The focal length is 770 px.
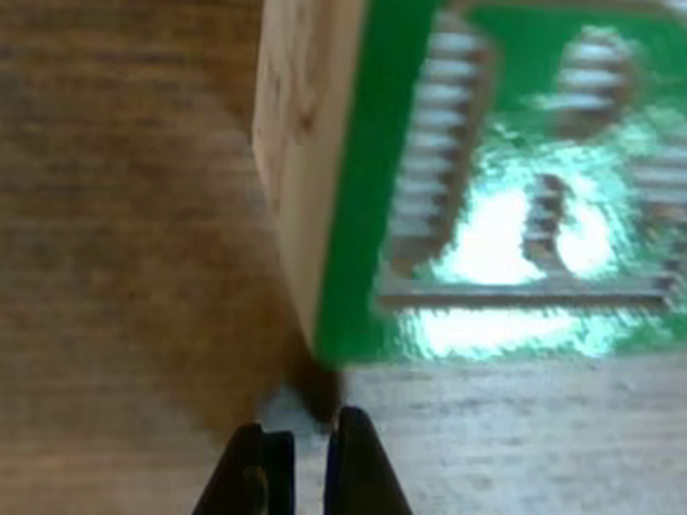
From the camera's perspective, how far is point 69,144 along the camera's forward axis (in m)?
0.08

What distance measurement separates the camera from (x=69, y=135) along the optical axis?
3.02 inches

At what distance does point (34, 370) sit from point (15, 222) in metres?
0.02

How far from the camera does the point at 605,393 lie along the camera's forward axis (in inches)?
4.64

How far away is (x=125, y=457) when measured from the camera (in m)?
0.10

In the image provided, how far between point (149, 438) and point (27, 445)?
1.6cm

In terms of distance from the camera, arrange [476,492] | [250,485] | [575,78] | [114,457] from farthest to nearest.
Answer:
[476,492] → [114,457] → [250,485] → [575,78]

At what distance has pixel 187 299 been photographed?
91mm

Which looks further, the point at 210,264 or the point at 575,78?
the point at 210,264

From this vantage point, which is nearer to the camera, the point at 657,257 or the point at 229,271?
the point at 657,257

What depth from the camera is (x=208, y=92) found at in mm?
78

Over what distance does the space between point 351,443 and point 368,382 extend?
0.72 inches

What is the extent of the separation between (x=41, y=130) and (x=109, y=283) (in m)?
0.02

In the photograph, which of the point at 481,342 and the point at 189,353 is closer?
the point at 481,342

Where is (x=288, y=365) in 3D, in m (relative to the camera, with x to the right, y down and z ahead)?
(-0.007, 0.014, 0.101)

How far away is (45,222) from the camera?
8.1cm

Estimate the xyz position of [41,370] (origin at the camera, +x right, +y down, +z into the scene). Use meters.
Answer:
(-0.037, 0.014, 0.092)

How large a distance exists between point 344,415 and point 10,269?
4.3cm

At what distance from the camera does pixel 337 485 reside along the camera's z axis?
8.2 centimetres

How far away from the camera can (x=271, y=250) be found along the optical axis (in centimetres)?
9.0

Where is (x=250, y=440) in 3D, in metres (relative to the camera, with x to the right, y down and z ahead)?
(-0.011, 0.021, 0.089)

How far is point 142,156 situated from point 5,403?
38 mm

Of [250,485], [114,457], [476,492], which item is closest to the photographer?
[250,485]
